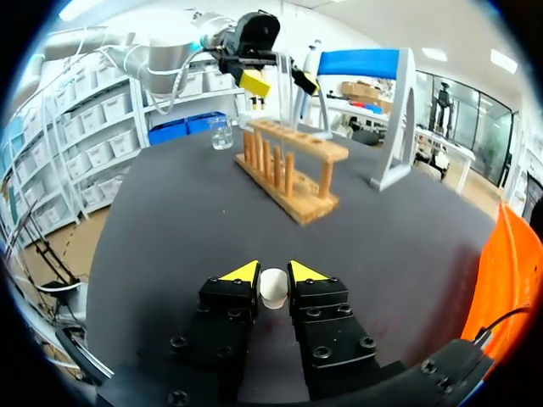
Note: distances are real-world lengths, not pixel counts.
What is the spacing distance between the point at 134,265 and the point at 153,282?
4.3 cm

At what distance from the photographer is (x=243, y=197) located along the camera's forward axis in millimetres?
272

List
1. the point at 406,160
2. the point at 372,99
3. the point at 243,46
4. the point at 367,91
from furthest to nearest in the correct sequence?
the point at 367,91 → the point at 372,99 → the point at 406,160 → the point at 243,46

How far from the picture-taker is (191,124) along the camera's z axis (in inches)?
60.07

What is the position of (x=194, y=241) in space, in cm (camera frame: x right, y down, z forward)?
(-9.7, 5.2, 19.6)

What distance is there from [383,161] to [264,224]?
0.741 ft

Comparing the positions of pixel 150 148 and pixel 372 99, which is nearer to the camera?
pixel 150 148

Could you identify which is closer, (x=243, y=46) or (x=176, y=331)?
(x=176, y=331)

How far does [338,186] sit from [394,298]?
206 mm

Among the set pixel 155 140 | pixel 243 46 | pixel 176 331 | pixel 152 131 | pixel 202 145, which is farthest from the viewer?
pixel 152 131

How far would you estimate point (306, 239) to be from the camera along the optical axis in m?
0.199

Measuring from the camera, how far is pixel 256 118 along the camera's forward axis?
59.7cm

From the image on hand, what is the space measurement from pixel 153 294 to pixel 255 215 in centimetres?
16.1

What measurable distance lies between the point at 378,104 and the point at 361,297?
3321 millimetres

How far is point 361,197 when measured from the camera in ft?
0.869

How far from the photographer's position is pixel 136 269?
15.1cm

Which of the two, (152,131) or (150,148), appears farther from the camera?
(152,131)

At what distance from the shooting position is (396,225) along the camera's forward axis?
20.7cm

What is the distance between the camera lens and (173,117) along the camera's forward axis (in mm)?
1850

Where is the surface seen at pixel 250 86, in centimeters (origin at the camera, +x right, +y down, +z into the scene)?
(-3.0, -13.5, 18.5)

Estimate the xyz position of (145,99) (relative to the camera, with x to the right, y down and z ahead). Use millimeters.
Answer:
(-1353, -1031, 1286)

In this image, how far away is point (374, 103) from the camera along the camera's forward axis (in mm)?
2463

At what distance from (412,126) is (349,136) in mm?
2943
